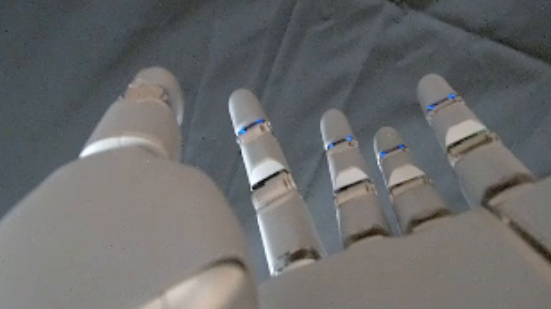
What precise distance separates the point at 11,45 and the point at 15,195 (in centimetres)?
25.3

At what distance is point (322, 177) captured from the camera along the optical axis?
512 mm

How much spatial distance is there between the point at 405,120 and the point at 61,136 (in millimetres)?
569

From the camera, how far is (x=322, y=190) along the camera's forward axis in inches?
20.32

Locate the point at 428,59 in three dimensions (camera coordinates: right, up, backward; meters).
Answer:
(0.170, 0.097, -0.430)

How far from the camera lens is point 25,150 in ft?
2.438

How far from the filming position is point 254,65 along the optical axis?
52.4 centimetres

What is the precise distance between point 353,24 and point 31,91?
1.901 ft

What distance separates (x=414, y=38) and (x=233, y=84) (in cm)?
24.0

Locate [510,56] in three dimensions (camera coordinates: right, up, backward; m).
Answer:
(0.243, 0.093, -0.394)

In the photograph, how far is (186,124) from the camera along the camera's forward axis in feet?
1.923

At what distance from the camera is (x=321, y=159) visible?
1.668ft

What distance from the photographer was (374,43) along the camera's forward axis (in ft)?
1.483

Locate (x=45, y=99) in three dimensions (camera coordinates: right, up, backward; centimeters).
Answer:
(-39.3, 8.8, -70.5)

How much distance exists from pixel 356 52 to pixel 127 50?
13.89 inches

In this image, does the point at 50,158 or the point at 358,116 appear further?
the point at 50,158

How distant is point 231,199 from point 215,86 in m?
0.149

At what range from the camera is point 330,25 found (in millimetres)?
472

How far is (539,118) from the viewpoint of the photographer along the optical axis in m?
0.393
